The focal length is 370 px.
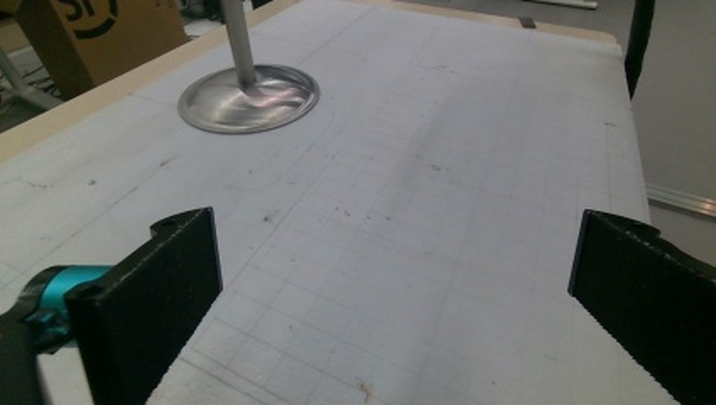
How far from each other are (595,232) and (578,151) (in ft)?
0.978

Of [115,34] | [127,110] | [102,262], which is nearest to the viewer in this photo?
[102,262]

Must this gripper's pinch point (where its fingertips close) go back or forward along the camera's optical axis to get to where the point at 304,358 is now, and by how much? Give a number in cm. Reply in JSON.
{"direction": "forward", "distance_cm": 8.2}

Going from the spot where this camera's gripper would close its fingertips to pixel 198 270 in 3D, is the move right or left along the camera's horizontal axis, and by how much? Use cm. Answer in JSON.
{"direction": "left", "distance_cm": 4.7}

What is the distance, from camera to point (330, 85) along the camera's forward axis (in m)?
0.418

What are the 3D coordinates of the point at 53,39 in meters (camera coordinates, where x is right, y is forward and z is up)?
(-1.094, 1.305, 0.583)

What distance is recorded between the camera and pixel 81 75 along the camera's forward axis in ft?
4.511

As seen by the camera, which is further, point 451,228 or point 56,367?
point 451,228

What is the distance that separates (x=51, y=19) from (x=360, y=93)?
142.1 cm

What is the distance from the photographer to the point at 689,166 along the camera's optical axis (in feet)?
4.094

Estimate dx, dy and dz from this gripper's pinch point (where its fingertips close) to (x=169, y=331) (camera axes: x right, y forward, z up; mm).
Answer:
(-47, -41, -18)

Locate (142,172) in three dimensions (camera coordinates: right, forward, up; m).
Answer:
(-0.180, 0.304, 0.024)

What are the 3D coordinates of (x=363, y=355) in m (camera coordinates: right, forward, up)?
(0.003, 0.198, -0.083)

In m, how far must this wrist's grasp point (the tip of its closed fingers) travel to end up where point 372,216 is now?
0.158

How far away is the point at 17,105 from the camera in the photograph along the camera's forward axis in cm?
146.6

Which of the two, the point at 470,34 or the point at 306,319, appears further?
the point at 470,34

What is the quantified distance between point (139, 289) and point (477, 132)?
336mm

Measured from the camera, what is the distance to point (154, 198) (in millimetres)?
284

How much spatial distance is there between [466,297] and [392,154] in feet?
0.487

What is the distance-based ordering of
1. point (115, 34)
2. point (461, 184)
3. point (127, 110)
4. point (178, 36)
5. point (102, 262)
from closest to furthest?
point (102, 262)
point (461, 184)
point (127, 110)
point (115, 34)
point (178, 36)

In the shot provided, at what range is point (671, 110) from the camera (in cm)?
149.8

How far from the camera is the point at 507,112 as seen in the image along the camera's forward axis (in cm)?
38.0

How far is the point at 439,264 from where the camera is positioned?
24.1 cm

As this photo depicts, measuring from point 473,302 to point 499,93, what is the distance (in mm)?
274

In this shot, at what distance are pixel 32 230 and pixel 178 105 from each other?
0.175 metres

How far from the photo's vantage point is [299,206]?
0.913 feet

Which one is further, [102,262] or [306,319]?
[102,262]
